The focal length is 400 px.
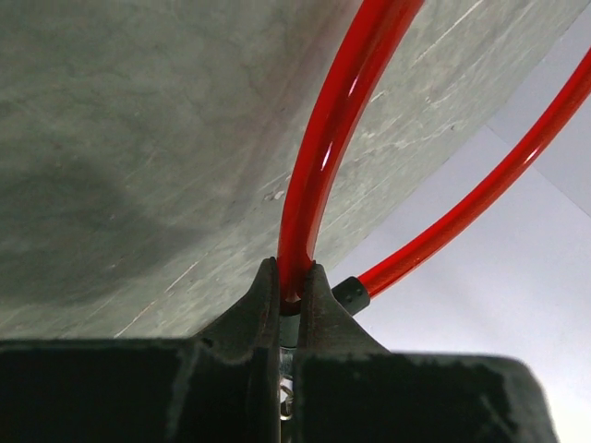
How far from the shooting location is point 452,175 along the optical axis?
80.8 centimetres

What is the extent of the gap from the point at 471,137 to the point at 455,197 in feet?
0.41

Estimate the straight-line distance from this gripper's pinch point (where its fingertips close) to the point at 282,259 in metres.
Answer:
0.02

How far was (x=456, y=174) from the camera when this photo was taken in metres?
0.81

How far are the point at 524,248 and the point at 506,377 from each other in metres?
0.85

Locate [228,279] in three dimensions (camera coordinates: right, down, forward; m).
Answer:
(-0.036, 0.032, 0.220)

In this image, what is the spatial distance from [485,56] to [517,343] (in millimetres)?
652

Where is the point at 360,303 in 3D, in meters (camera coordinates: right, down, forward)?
(0.030, 0.037, 0.179)

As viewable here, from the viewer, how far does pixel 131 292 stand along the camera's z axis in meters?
0.14

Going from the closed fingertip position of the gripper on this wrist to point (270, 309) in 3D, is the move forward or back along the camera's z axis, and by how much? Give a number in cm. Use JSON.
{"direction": "back", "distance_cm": 5.3}

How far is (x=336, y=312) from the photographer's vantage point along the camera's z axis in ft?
0.31

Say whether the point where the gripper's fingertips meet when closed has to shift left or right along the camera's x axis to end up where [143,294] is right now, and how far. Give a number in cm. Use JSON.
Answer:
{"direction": "left", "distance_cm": 5.6}

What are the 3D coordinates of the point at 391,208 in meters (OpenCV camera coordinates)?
(0.163, -0.022, 0.667)

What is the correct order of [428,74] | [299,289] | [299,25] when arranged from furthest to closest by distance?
[428,74] > [299,289] > [299,25]

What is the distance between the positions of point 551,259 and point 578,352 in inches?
6.98

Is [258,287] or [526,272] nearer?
[258,287]

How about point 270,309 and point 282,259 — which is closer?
point 270,309

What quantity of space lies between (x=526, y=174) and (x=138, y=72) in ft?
2.89

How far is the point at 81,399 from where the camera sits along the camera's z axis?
0.03 m

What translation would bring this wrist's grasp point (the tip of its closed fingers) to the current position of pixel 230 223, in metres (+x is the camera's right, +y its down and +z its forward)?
(-0.026, -0.018, 0.005)

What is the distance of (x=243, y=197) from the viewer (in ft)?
0.47

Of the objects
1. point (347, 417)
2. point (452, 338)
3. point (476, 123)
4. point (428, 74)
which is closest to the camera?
point (347, 417)

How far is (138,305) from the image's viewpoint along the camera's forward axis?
151 millimetres

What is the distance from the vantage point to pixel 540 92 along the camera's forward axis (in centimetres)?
63.8

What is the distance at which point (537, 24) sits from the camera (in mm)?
319

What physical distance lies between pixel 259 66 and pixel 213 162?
3.0 centimetres

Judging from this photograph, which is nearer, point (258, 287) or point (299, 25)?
point (299, 25)
